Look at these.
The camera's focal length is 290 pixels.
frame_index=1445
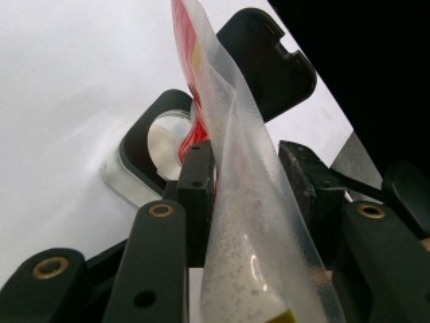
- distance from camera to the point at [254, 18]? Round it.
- around 18 cm
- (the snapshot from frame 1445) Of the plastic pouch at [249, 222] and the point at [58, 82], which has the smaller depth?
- the plastic pouch at [249, 222]
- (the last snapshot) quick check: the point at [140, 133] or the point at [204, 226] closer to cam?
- the point at [204, 226]
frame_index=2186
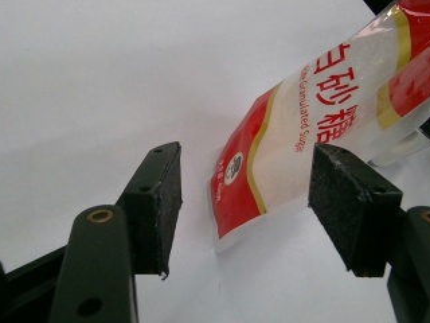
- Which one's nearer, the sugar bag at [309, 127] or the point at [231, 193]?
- the sugar bag at [309, 127]
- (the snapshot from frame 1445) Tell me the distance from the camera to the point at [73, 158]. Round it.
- around 25 cm
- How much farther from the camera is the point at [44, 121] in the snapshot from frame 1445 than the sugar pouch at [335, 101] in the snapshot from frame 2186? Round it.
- 10 cm
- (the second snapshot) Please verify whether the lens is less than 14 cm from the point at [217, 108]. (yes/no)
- no
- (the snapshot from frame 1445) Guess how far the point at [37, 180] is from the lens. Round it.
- around 23 cm
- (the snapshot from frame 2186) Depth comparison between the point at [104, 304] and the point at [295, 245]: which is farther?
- the point at [295, 245]
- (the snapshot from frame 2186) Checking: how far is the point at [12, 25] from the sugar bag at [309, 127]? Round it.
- around 21 cm
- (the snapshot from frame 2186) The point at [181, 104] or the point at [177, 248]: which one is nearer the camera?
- the point at [177, 248]
